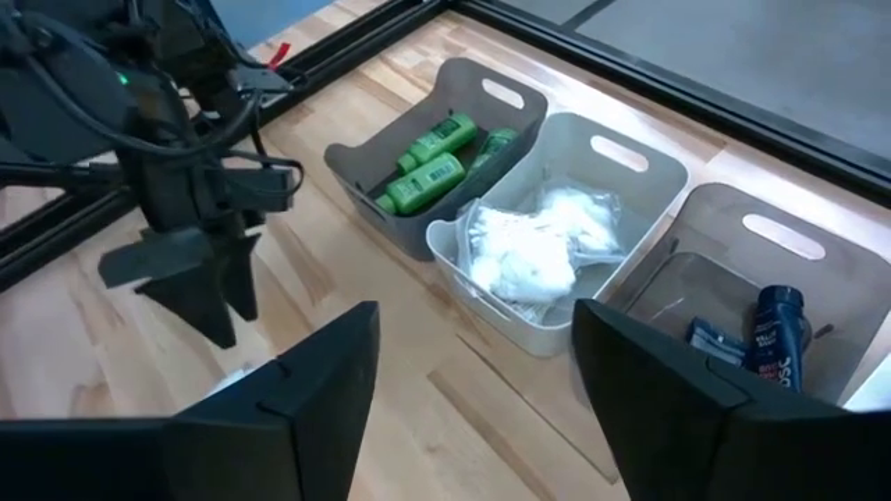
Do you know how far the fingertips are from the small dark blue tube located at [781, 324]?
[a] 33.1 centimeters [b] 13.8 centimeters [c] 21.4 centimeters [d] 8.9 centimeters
a
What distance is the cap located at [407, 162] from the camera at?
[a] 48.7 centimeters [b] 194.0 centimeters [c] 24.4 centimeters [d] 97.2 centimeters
a
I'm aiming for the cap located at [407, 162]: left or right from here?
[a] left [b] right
a
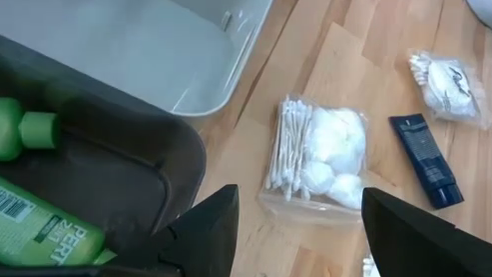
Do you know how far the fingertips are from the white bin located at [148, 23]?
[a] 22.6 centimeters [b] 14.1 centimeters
a
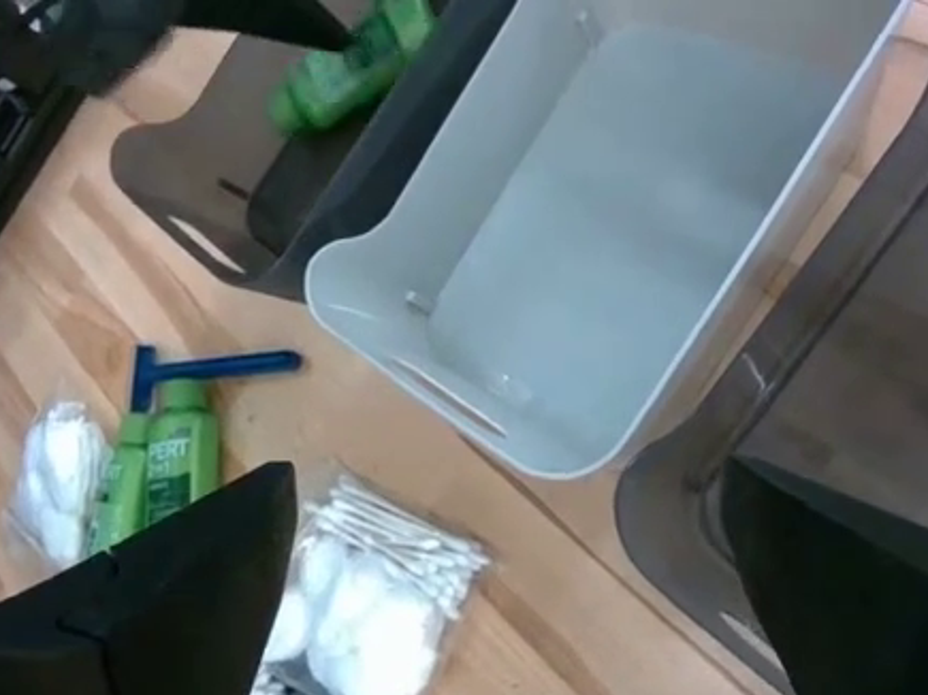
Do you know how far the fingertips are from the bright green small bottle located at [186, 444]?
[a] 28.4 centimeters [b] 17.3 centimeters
a
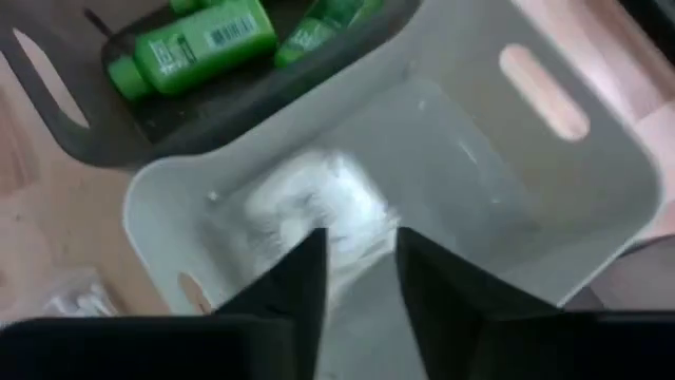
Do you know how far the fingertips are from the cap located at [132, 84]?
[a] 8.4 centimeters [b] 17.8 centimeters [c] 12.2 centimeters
b
